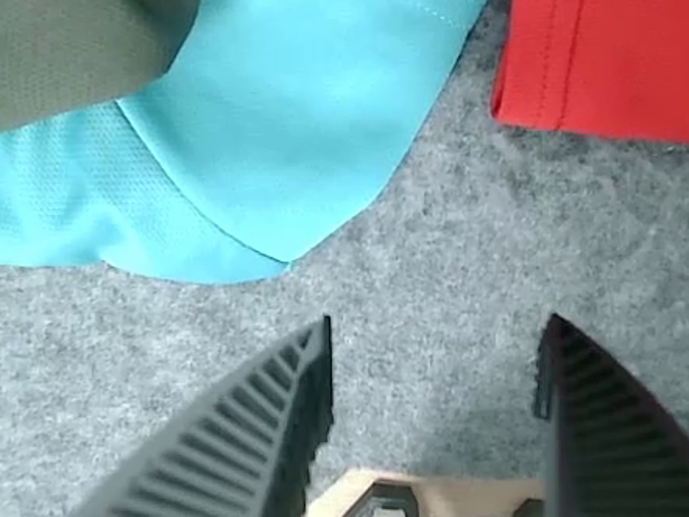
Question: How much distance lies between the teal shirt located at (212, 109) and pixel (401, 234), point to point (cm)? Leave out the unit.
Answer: 6.4

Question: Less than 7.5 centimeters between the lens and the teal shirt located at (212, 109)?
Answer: no

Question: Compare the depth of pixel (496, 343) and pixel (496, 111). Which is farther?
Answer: pixel (496, 343)

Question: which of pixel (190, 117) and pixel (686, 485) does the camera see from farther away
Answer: pixel (190, 117)

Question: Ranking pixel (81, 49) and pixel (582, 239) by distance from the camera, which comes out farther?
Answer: pixel (582, 239)

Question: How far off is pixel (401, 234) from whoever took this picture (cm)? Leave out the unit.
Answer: 20.8

